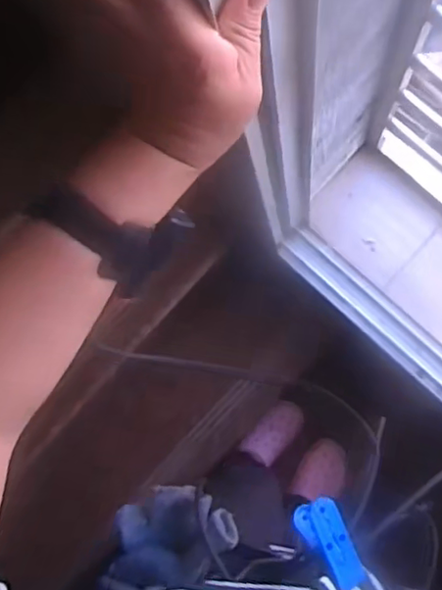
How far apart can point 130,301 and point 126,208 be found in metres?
0.718

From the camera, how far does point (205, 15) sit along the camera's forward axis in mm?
287

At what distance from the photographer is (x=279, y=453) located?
1.320 meters

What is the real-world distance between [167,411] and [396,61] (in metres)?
0.876

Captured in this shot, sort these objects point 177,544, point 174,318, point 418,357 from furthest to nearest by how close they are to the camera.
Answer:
point 174,318, point 418,357, point 177,544

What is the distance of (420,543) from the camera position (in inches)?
45.35

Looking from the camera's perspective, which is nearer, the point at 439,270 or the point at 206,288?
the point at 439,270

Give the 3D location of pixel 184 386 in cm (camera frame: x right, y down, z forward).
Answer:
(-7.7, 19.7, 135.7)

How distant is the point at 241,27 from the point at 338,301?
2.573ft

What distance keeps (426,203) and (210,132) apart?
83.3 centimetres

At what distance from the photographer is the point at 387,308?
1050mm

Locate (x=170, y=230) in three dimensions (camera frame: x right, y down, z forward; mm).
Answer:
(-87, -112, 1067)

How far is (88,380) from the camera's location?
1.082m

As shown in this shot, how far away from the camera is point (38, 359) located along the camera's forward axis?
36.3cm

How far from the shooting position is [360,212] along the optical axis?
1.071 metres

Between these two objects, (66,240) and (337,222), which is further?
(337,222)

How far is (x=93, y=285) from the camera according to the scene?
1.195 feet

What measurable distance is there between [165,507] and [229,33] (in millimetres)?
355

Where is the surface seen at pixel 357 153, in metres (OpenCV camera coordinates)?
(0.241, -0.251, 1.063)

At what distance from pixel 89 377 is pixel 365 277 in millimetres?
503

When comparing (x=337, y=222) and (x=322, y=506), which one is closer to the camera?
(x=322, y=506)

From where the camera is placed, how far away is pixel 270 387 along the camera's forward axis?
4.259ft

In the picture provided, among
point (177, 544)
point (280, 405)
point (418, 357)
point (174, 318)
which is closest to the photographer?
point (177, 544)
